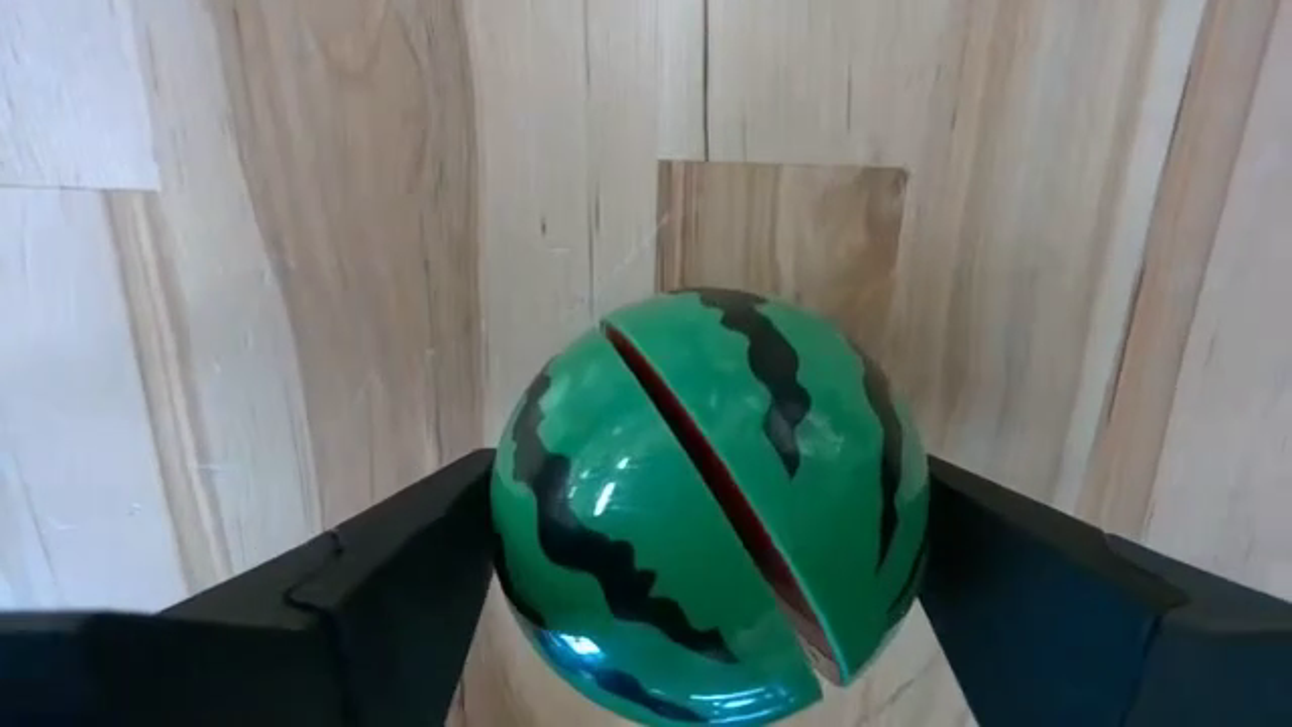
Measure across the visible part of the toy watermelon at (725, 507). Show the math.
Real span ≈ 5.7 cm
Edges: (493, 507), (927, 507)
Apparent span = 927 - 493 = 434 px
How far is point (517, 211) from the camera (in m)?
0.114
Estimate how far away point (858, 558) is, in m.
0.080
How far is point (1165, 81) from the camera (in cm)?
10.8
